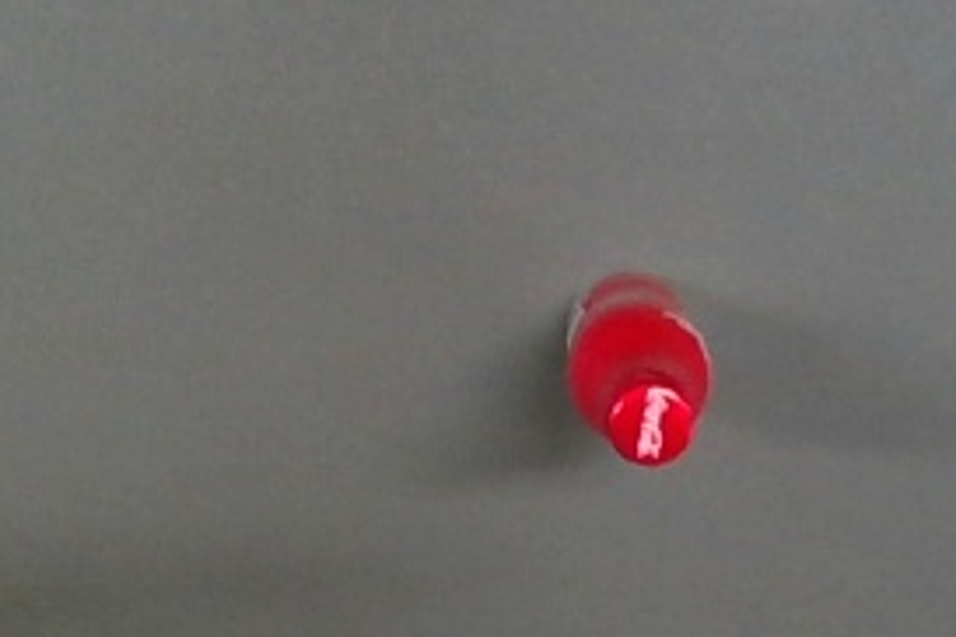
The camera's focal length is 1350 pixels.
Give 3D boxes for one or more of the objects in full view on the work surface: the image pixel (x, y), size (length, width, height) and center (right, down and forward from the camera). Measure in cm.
red bottle: [639, 365]; [4.9, 3.6, 19.3]; [5.8, 1.2, 51.1] cm

